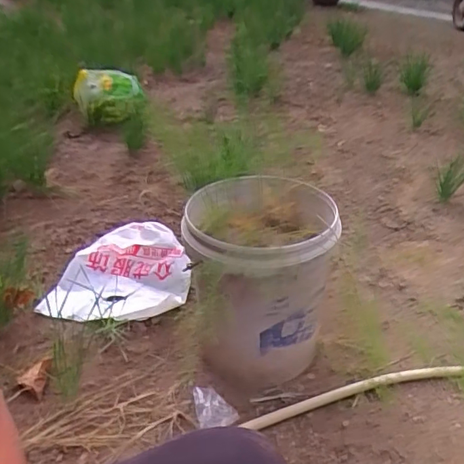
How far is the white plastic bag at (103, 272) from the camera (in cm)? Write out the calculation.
Opposite edges: (36, 305), (185, 301)
Actual size ≈ 39.7 cm
Size in the image = √((185 - 36)² + (305 - 301)²) = 149 px
Focal length ≈ 500 px
Depth = focal length × actual size / size in the image = 500 × 39.7 / 149 = 133.2 cm
